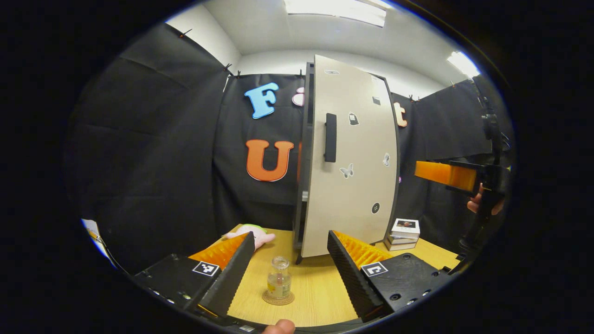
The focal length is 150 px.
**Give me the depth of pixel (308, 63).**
Pixel (308, 63) sits about 492 millimetres away.

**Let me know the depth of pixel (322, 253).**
Close to 367 millimetres.

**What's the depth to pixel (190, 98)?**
640 millimetres from the camera.

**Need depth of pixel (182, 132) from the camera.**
650 millimetres or so.

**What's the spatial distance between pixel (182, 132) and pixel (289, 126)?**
Straight line: 671 millimetres.

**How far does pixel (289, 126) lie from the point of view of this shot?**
Roughly 921 millimetres from the viewpoint.

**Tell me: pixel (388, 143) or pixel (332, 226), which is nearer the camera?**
Pixel (332, 226) is in front.

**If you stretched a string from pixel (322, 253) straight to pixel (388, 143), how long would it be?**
Just about 473 millimetres.

